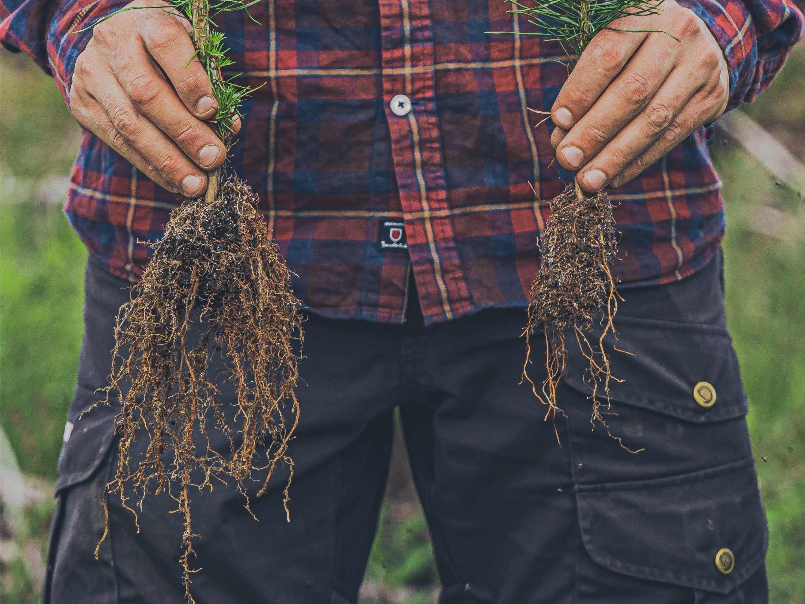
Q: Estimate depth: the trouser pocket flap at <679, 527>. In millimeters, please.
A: 750
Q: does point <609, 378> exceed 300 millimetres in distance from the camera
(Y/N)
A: Y
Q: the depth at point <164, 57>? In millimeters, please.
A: 684
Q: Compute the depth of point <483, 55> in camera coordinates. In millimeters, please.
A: 744
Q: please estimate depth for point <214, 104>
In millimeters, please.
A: 689
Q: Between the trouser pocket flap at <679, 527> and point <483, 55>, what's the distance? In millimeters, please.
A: 343
